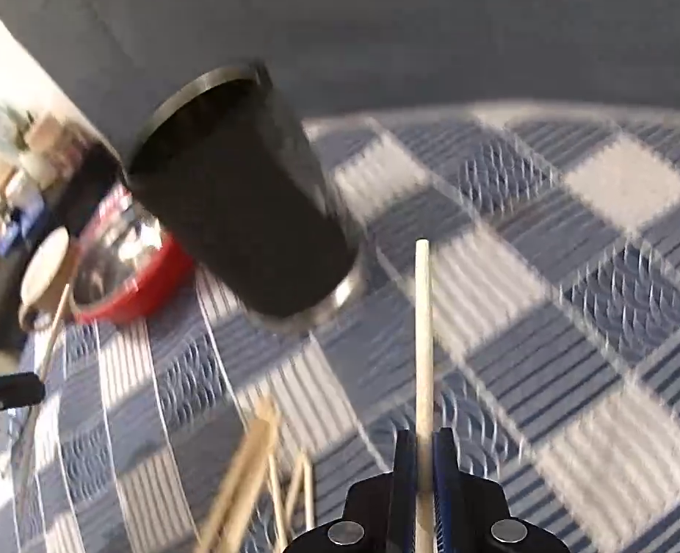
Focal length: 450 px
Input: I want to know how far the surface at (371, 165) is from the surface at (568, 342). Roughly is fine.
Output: Around 24 cm, point to point.
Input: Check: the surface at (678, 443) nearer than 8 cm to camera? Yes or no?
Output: no
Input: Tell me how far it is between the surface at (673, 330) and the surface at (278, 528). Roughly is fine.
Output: Best guess: 28 cm.
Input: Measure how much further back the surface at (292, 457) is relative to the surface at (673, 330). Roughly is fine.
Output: Something like 6 cm.
